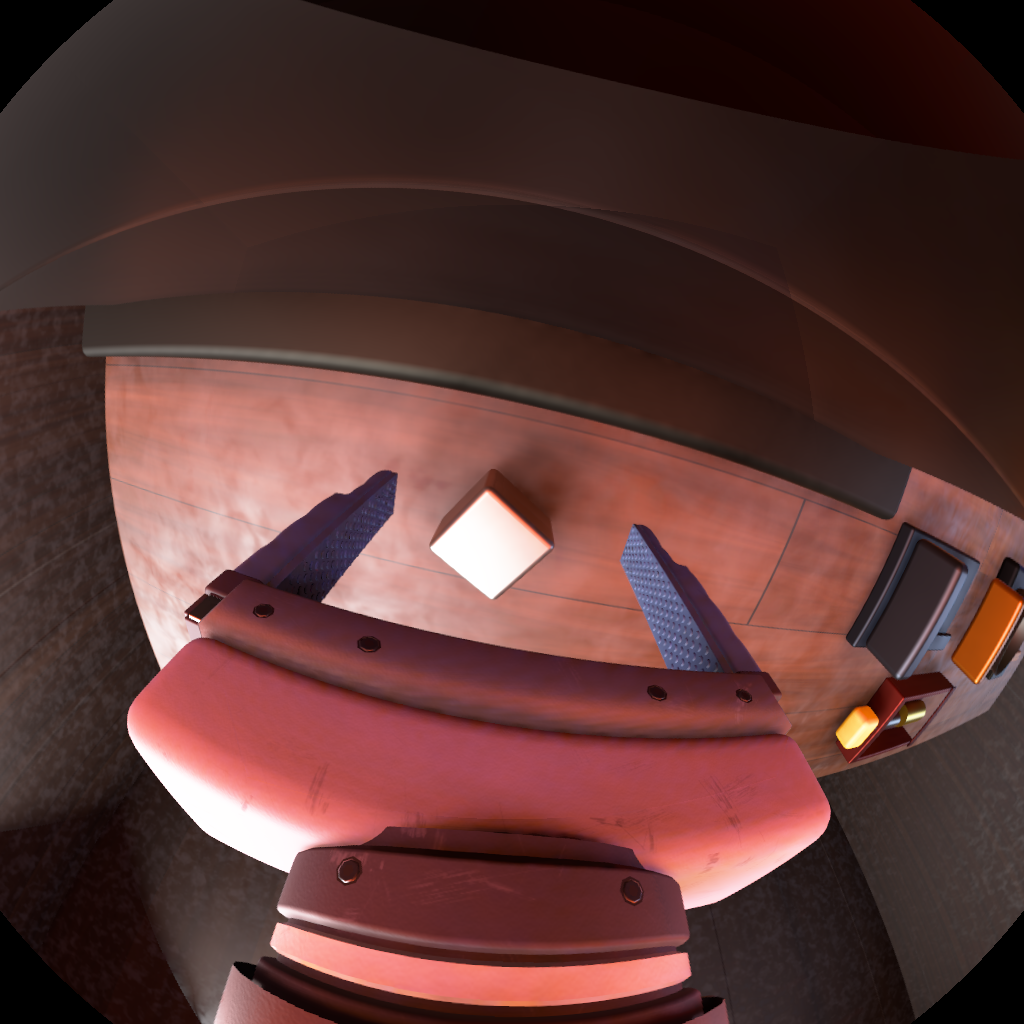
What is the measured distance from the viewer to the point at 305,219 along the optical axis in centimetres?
5.2

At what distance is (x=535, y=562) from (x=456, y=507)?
55 mm

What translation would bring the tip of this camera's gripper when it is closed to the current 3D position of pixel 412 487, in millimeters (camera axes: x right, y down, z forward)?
(-61, -18, 26)

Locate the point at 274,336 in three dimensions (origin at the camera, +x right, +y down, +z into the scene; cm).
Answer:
(-12.4, -9.2, 16.4)

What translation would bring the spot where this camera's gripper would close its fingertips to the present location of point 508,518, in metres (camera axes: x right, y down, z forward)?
(-0.002, 0.000, -0.012)

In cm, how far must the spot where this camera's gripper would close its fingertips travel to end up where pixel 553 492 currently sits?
3.8

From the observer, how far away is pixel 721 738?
0.06 metres

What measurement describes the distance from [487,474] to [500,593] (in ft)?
0.22

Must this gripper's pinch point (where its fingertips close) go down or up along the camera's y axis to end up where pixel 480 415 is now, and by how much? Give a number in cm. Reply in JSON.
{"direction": "up", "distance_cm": 5.8}

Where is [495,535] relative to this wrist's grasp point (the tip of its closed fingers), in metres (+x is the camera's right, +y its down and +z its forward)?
(-0.009, 0.009, -0.008)

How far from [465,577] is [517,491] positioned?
57 mm

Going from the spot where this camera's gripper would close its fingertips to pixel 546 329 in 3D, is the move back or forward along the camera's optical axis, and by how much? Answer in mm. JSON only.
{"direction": "back", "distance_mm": 45}

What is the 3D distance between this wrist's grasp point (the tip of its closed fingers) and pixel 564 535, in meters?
0.05

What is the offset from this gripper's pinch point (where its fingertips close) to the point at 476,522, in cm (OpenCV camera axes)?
(-1.8, 0.2, -1.0)

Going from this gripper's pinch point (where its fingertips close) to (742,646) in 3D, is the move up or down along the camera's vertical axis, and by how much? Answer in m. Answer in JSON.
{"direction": "down", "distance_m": 0.042}

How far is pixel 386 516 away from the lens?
0.19m

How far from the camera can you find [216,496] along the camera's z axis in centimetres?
24.0

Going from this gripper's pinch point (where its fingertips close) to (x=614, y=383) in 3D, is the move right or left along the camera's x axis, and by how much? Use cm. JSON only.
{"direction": "right", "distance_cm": 4.7}

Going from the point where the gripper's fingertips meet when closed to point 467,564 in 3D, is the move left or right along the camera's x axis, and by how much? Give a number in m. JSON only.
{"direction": "left", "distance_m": 0.024}

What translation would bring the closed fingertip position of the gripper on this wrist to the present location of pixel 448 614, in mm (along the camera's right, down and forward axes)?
(-45, 69, 58)
